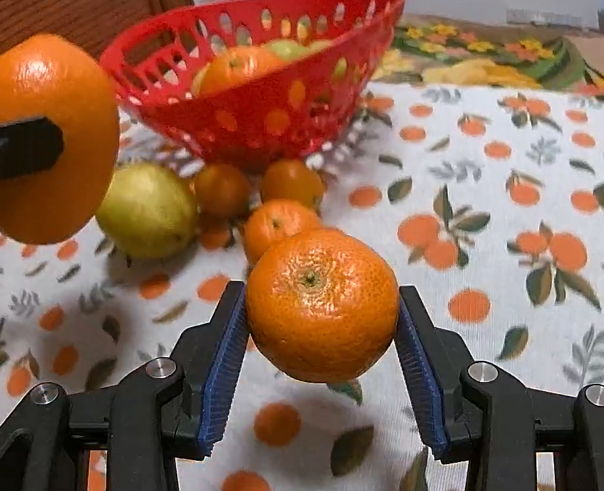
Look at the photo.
Am I right that the spot at pixel (32, 65) is closer to the camera than the spot at pixel (482, 159), or not? Return a boolean.
true

How far back from the lens is the spot at pixel (355, 325), in inches?
around 3.9 in

Depth reading at the spot at pixel (504, 104), in inches?
around 11.6 in

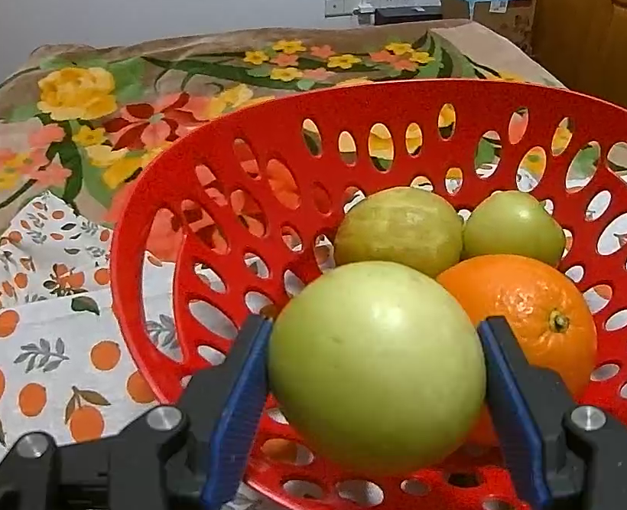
Am I right that the spot at pixel (427, 40) is closer to the camera than the spot at pixel (4, 336), or not? Return a boolean.
false

How far back from the lens is the spot at pixel (463, 497), in inches?
around 5.2 in

Depth reading at the spot at pixel (586, 435), in inches?
around 2.6 in

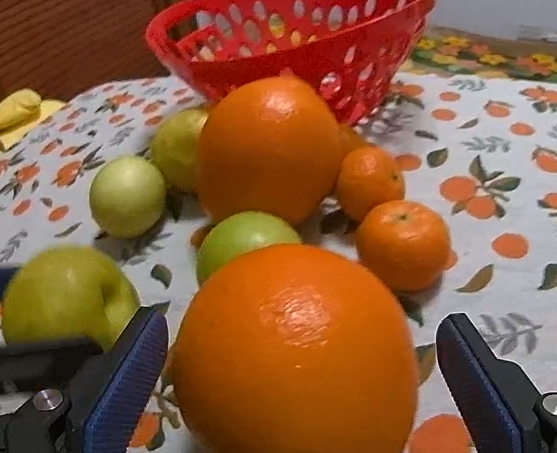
Am I right that the spot at pixel (386, 374) is closer to the camera than the spot at pixel (382, 119), or not? Return a boolean.
true

How far back from the lens is the spot at pixel (515, 9), in inches?
around 65.3 in

Depth reading at the spot at pixel (501, 147), in inches?
around 10.8 in

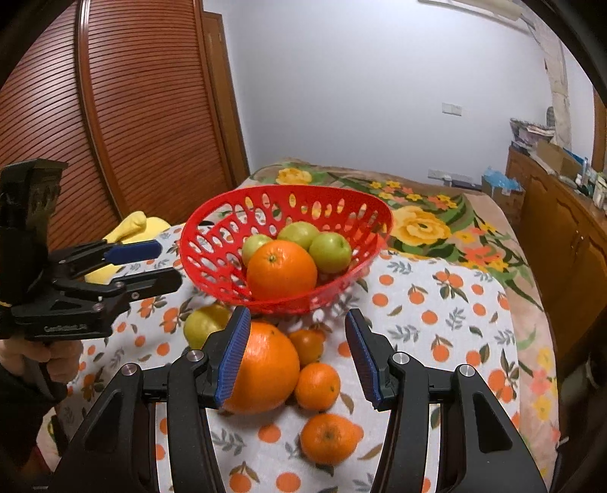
Am I right that the spot at pixel (234, 212) is closer to the camera than the spot at pixel (462, 127), or not? Return a boolean.
true

How far back from the lens is the spot at pixel (411, 328), in inches?
around 9.0 in

Depth reading at the spot at pixel (233, 87), in inches?
around 73.6 in

